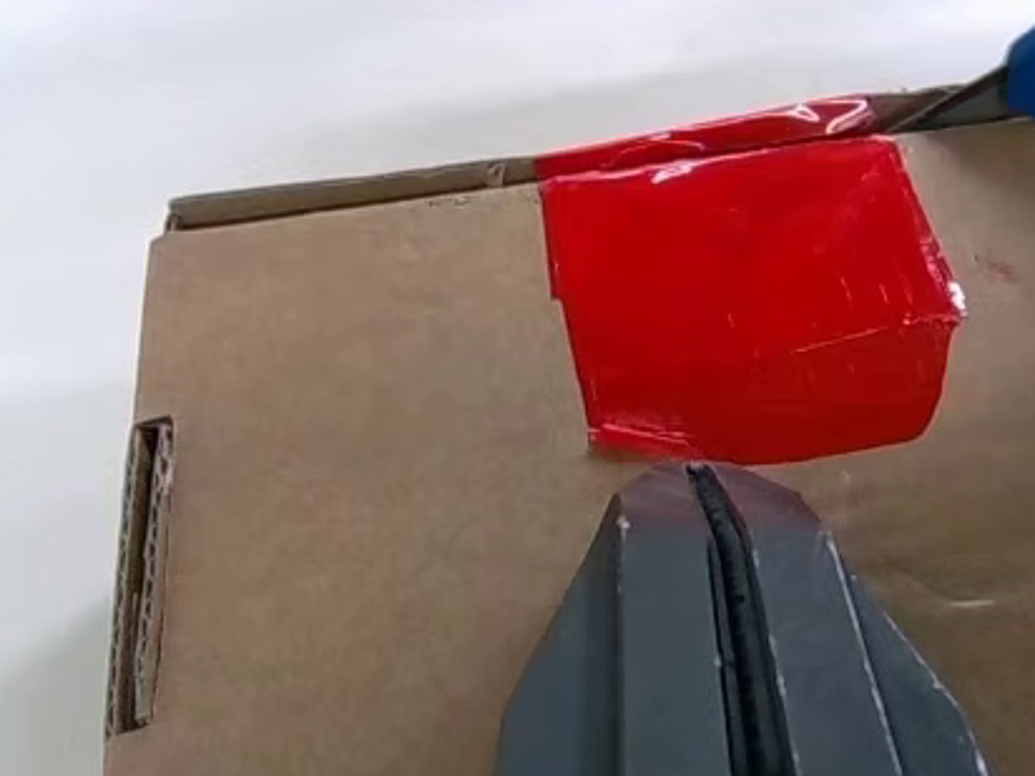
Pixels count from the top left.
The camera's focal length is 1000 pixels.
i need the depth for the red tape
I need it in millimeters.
117
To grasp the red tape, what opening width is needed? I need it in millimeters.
48
